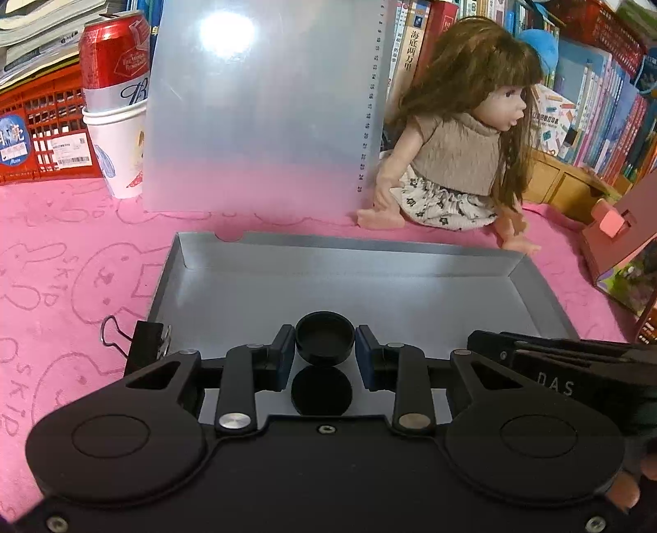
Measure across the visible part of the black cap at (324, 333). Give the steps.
Physical size ≈ 3.0 cm
Opposite edges: (324, 311), (324, 365)
Size in the image = 365 - 311 = 54 px
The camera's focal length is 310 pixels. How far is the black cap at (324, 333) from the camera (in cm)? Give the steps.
Depth = focal length * physical size / size in the image = 310 * 3.0 / 54 = 17.2 cm
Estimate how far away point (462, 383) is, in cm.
7.4
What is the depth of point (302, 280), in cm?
21.4
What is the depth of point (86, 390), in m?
0.13
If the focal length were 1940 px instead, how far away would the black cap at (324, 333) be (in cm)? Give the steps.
Depth = focal length * physical size / size in the image = 1940 * 3.0 / 54 = 107.8 cm
